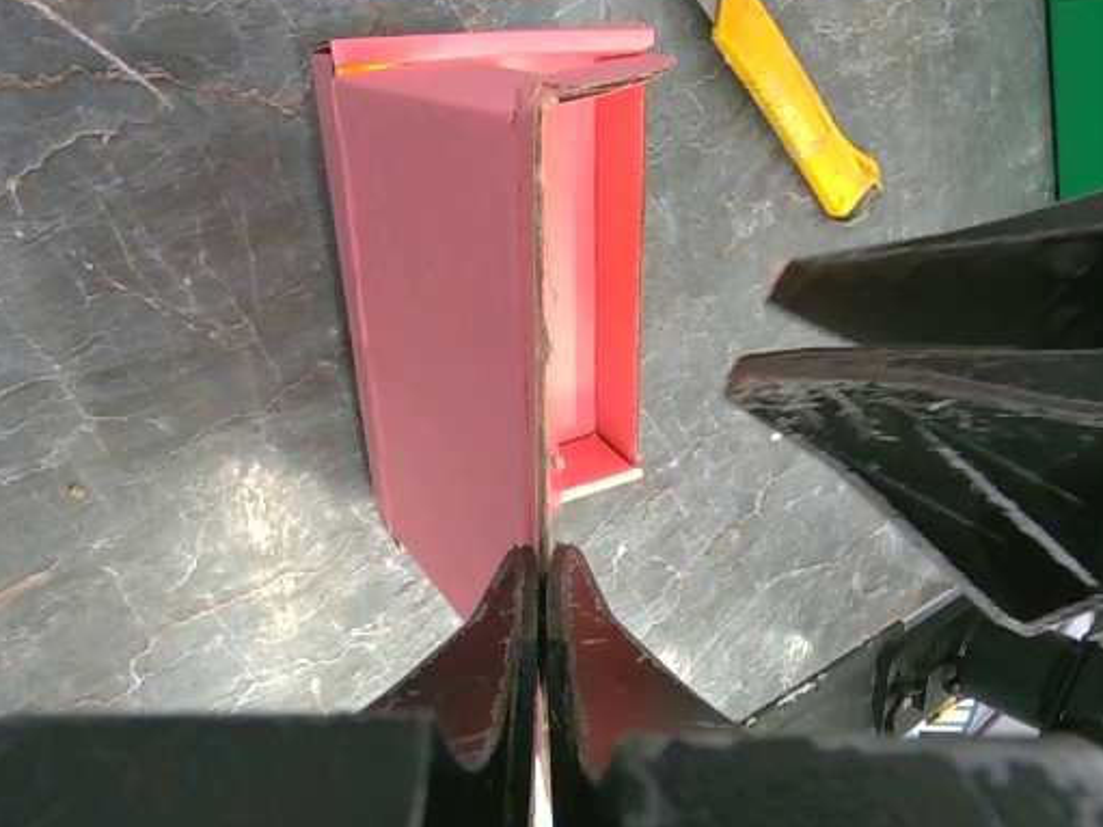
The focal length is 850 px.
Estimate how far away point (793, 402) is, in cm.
17.5
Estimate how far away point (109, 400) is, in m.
0.206
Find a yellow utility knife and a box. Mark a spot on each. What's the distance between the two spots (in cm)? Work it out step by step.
Yellow utility knife: pixel (840, 175), depth ≈ 34.4 cm
Box: pixel (482, 150), depth ≈ 13.4 cm
Gap in the image plane ≈ 14.4 cm
Depth gap = 34.4 - 13.4 = 21.0 cm
Total distance = √(gap in the image plane² + depth gap²) = √(14.4² + 21.0²) = 25.5 cm
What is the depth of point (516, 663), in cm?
9.2
